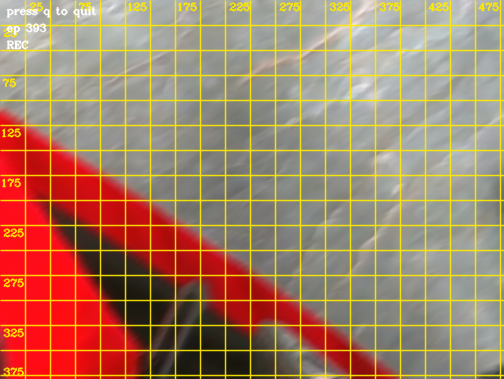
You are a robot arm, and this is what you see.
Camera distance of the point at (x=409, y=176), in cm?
35.5 cm
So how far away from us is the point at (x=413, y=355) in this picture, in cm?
33.8 cm
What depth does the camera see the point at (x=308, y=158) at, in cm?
34.3 cm
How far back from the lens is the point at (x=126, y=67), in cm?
32.8 cm
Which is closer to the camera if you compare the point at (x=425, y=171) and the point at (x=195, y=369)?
the point at (x=195, y=369)
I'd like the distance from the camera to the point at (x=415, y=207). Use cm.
35.2 cm
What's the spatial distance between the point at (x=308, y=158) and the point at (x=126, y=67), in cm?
9.4 cm
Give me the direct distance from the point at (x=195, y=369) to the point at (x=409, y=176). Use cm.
13.7 cm
